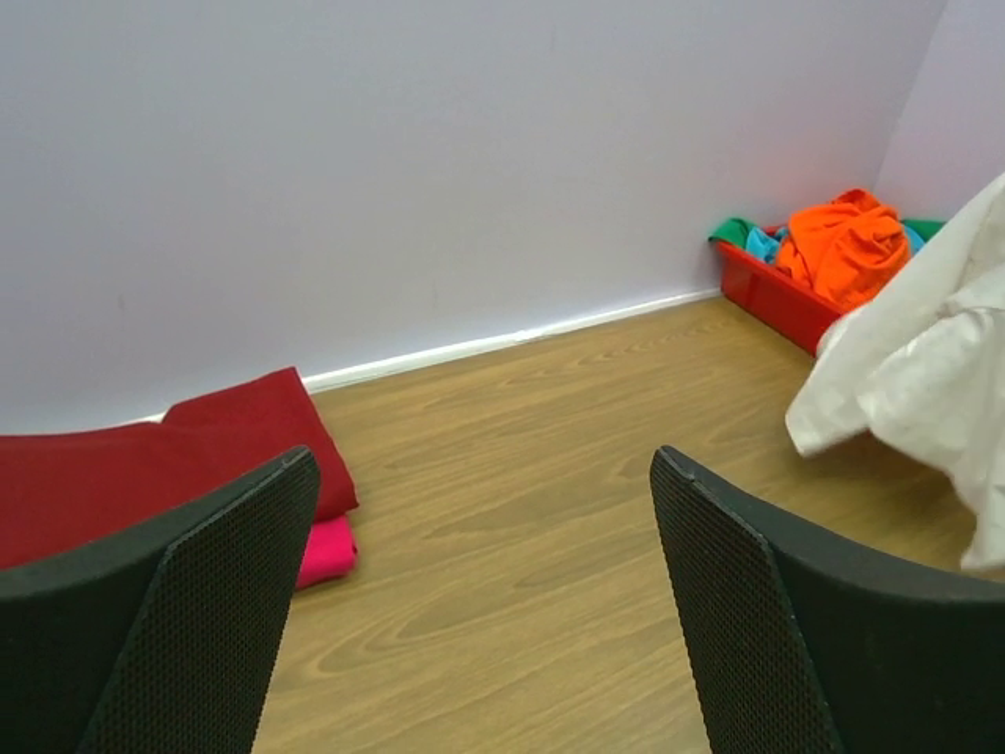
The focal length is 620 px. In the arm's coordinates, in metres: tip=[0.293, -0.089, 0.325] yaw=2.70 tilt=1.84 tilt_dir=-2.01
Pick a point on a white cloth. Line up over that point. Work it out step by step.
White cloth: pixel (908, 369)
Going straight down, the gripper lands: below the image
Error right in the image: about 0.297 m
Error up in the image: about 0.258 m
Image right, in the arm's axes = (cos(yaw), sin(yaw)) = (cos(2.70), sin(2.70)) = (-0.904, 0.427)
Image up, in the arm's axes = (-sin(yaw), cos(yaw)) = (-0.427, -0.904)
Move = error right * image right + error up * image up = 0.297 * (-0.904, 0.427) + 0.258 * (-0.427, -0.904) = (-0.379, -0.106) m
New position = tip + move = (0.293, -0.089) + (-0.379, -0.106) = (-0.086, -0.195) m
Distance to move = sqrt((-0.379)^2 + (-0.106)^2) = 0.394 m
Lined up already (within 0.02 m)? 0.394 >= 0.02, so no
